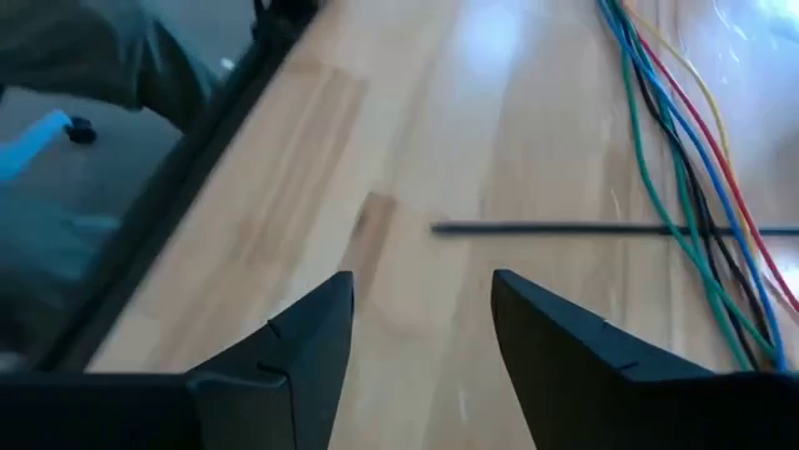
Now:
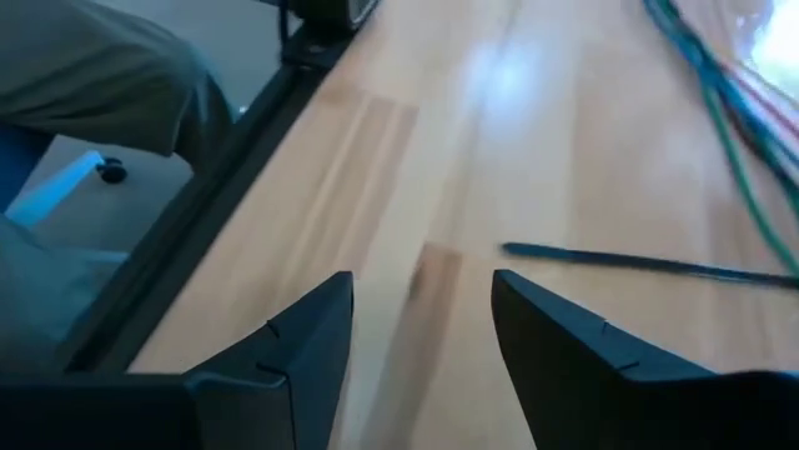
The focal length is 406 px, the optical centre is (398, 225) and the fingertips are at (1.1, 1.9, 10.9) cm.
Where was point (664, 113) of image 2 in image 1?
[585, 84]
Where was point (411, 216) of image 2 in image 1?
[359, 172]
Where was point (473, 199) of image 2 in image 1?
[411, 159]
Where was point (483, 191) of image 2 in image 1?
[420, 153]
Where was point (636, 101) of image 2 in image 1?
[562, 74]
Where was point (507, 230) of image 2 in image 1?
[434, 199]
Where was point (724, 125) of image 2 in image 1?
[634, 94]
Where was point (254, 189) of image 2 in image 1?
[229, 153]
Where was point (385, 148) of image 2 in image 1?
[340, 116]
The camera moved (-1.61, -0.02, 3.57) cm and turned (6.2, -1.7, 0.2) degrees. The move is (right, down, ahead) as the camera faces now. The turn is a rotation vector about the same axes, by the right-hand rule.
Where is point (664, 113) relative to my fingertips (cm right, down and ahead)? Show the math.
Same point in image 1: (585, 84)
Lens distortion: small
With the camera's turn undone = (585, 84) rotated by (-6.2, 1.7, -0.2) degrees = (593, 129)
Disparity in x = 593 − 664 = -71 px
Pixels from centre = 593 − 398 = 195 px
Depth = (focal length × move right − pixels from centre × move ahead) / disparity = (406 × (-1.61) − 195 × 3.57) / (-71) = (-653.66 − 696.15) / (-71) = -1349.81 / (-71) = 19.0 cm
Right of the camera ≈ 12.6 cm
Down from the camera ≈ -5.3 cm
From the fingertips = (right, down, depth) − fingertips = (12.6, -5.3, 19.0) − (1.1, 1.9, 10.9) = (11.5, -7.2, 8.1) cm
Between the fingers? no
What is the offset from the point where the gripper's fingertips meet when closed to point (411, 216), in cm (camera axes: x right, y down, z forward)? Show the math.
Same point in image 1: (359, 172)
Lens distortion: small
With the camera's turn undone = (359, 172) rotated by (-6.2, 1.7, -0.2) degrees = (371, 216)
Disparity in x = 371 − 411 = -40 px
Pixels from centre = 371 − 398 = -27 px
Depth = (focal length × move right − pixels from centre × move ahead) / disparity = (406 × (-1.61) − (-27) × 3.57) / (-40) = (-653.66 − (-96.39)) / (-40) = -557.27 / (-40) = 13.9 cm
Right of the camera = (x − centre x) × depth / focal length = (411 − 398) × 13.9 / 406 = 0.4 cm
Down from the camera = (y − centre y) × depth / focal length = (216 − 225) × 13.9 / 406 = -0.3 cm
From the fingertips = (right, down, depth) − fingertips = (0.4, -0.3, 13.9) − (1.1, 1.9, 10.9) = (-0.7, -2.2, 3.0) cm
Between the fingers? no
